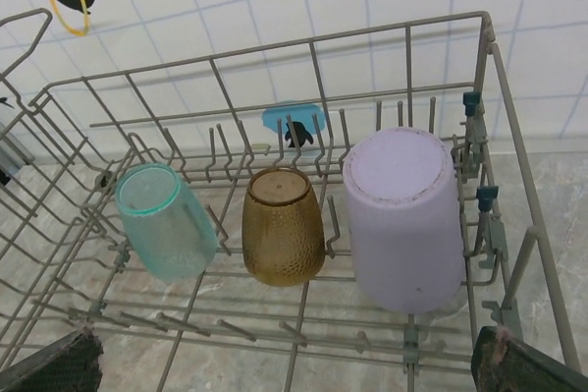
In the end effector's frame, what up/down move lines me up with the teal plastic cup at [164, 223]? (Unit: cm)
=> Down 7 cm
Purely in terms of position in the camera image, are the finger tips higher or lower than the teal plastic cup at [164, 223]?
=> Lower
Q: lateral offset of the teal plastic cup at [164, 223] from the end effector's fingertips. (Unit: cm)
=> Left 10 cm
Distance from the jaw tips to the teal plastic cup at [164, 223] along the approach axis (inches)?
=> 8 in
